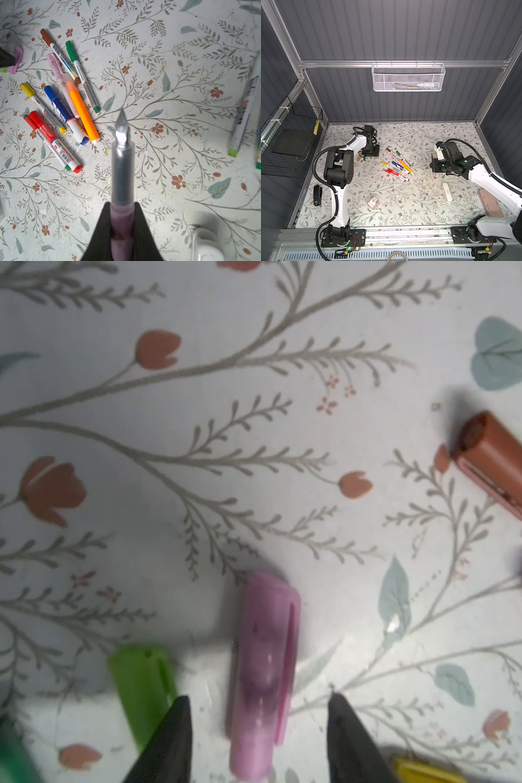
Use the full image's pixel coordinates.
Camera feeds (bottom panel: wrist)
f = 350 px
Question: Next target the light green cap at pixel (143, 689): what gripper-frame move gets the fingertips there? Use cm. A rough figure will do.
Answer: 3 cm to the left, 1 cm up, 0 cm forward.

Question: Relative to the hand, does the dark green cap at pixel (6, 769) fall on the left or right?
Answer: Left.

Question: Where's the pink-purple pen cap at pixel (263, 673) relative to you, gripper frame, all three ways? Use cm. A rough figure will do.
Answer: 0 cm to the right, 1 cm up, 1 cm forward.

